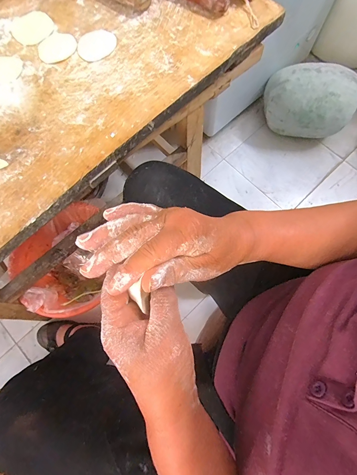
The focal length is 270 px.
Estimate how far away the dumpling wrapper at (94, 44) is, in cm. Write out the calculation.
Opposite edges: (77, 45), (116, 45)
True span ~ 6.8 cm
Span in pixels = 116 - 77 = 39 px
Depth = focal length * true span / span in pixels = 270 * 6.8 / 39 = 47.1 cm
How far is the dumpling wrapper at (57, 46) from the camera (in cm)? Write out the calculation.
Opposite edges: (37, 47), (77, 47)
True span ~ 6.8 cm
Span in pixels = 77 - 37 = 40 px
Depth = focal length * true span / span in pixels = 270 * 6.8 / 40 = 45.9 cm
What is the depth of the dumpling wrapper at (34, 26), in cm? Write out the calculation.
Opposite edges: (10, 28), (54, 28)
True span ~ 7.8 cm
Span in pixels = 54 - 10 = 44 px
Depth = focal length * true span / span in pixels = 270 * 7.8 / 44 = 47.9 cm
